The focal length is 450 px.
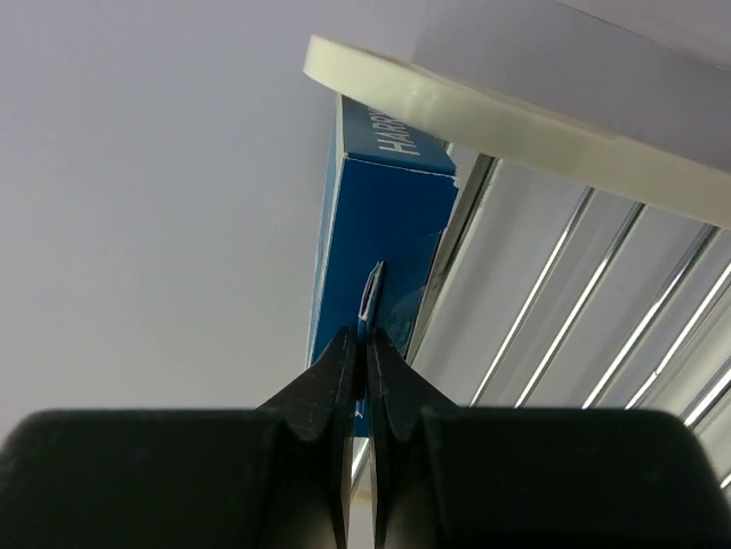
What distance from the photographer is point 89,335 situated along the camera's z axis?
15.17 inches

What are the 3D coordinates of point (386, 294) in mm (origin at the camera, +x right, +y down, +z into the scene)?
(7, 7, 143)

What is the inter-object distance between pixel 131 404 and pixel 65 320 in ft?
0.339

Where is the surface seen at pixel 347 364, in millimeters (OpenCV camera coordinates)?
(-4, 22, 110)

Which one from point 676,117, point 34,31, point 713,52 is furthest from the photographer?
point 676,117

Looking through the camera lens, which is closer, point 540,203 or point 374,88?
point 374,88

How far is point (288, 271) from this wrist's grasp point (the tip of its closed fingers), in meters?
0.230

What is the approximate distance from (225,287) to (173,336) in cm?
7.1

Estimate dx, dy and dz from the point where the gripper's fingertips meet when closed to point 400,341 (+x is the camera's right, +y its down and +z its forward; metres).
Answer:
(0.015, 0.004, 0.004)

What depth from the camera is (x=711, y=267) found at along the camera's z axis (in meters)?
0.402

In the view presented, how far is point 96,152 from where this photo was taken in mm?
314

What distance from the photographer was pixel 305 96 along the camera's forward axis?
0.307 meters

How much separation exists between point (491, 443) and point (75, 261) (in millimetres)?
398

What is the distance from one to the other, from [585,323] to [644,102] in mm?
196

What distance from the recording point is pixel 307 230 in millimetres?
355

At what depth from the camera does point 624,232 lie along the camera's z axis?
0.310 metres

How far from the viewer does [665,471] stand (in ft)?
0.102

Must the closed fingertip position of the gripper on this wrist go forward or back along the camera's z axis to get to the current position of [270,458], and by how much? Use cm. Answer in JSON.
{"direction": "back", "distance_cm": 10.9}

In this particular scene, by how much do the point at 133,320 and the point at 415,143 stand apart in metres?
0.328

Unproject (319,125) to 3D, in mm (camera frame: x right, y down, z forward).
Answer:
(-31, -104, 317)

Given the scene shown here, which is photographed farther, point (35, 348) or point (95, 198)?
point (35, 348)

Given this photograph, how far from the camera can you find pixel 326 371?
102 millimetres

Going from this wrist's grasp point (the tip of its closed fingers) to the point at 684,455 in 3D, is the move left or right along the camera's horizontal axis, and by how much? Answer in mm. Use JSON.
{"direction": "right", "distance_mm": 26}

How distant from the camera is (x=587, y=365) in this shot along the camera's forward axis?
44.6 centimetres

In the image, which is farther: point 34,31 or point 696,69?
point 696,69

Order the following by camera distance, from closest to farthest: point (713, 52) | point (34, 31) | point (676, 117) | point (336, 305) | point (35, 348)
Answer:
point (336, 305), point (34, 31), point (713, 52), point (676, 117), point (35, 348)

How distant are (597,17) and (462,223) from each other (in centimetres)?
23.4
